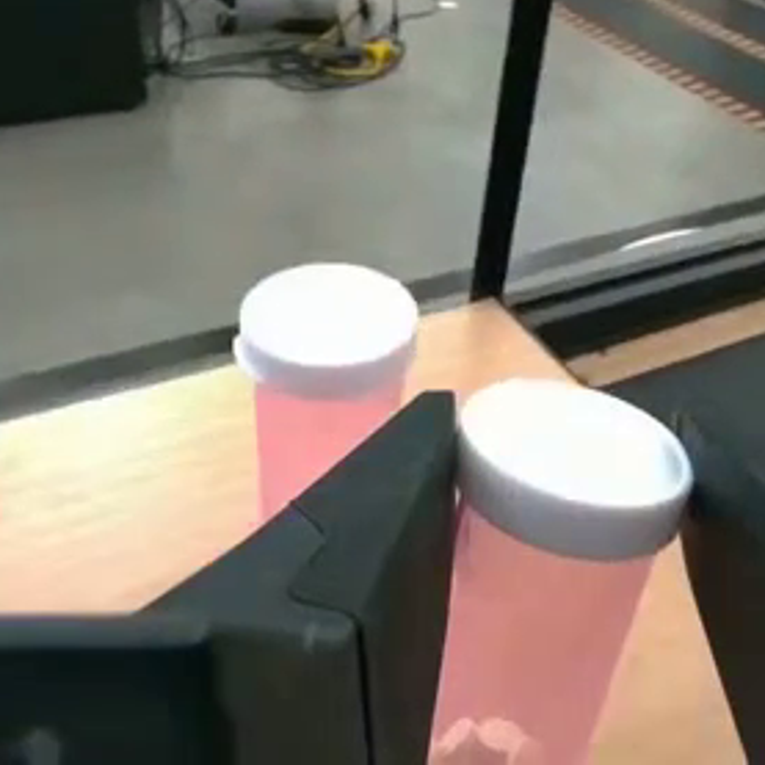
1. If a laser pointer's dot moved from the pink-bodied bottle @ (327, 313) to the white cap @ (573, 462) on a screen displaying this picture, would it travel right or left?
Right
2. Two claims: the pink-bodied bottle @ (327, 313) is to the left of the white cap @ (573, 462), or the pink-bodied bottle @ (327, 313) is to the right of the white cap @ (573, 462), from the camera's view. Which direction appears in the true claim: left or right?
Left
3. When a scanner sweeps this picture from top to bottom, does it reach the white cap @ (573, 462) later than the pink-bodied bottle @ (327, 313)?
Yes
